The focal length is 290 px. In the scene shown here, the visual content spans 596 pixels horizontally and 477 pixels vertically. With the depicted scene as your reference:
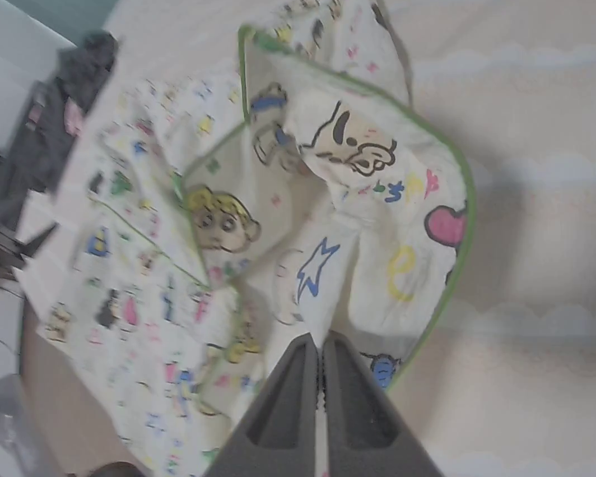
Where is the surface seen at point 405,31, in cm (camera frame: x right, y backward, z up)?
(8.1, -17.3, 15.3)

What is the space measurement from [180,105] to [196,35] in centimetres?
15.6

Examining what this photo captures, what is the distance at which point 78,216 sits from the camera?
46.8 cm

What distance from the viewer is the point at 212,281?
20.2 cm

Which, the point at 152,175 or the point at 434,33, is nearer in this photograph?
the point at 434,33

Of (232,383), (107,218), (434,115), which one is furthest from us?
(107,218)

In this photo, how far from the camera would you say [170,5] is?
19.16 inches

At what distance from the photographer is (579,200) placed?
4.25 inches

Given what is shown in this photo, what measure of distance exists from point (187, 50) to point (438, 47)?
36.7 centimetres

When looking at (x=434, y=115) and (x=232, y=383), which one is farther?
(x=232, y=383)

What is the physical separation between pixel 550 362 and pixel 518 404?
0.080 ft

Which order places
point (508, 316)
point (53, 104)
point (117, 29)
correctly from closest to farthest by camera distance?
1. point (508, 316)
2. point (53, 104)
3. point (117, 29)

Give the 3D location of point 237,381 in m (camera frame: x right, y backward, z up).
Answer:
(-0.043, -0.198, -0.102)

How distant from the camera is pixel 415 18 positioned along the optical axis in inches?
6.73

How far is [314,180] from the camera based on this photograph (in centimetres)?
18.2

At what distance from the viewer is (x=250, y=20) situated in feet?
0.947

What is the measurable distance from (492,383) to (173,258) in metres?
0.243

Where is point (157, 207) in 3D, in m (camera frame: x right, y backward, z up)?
(-0.142, -0.275, 0.027)

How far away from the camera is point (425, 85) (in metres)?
0.161

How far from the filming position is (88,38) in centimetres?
56.9

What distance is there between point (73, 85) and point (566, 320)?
96.0 centimetres

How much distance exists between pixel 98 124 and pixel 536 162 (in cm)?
72.1

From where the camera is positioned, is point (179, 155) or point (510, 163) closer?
point (510, 163)
